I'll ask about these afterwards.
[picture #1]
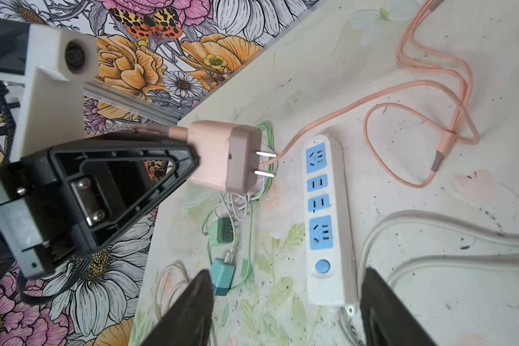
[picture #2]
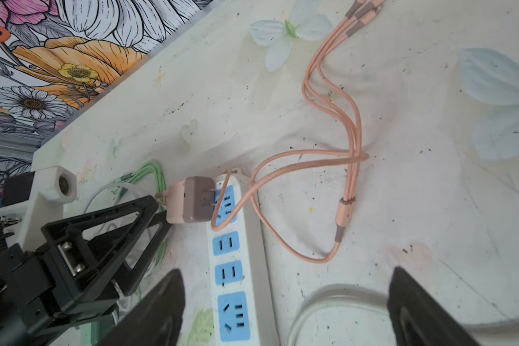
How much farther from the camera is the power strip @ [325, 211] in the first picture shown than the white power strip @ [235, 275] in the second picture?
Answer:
0.076 m
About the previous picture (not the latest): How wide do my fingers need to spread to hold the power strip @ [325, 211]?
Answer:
0.053 m
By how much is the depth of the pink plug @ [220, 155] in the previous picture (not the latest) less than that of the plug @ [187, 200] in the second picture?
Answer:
0.077 m
